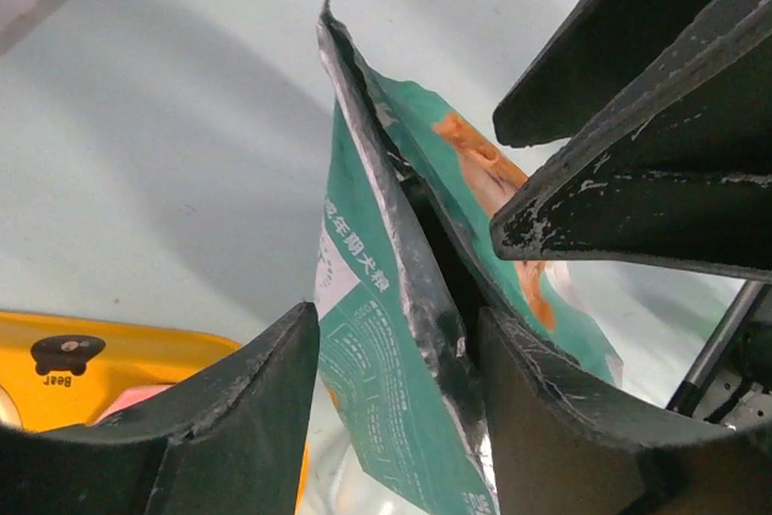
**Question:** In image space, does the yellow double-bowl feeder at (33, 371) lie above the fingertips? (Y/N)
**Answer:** N

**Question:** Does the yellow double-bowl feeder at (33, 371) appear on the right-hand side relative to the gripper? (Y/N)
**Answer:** N

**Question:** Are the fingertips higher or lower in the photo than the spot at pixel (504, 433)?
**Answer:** higher

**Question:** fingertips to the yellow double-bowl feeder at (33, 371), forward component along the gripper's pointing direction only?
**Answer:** 4.2 inches

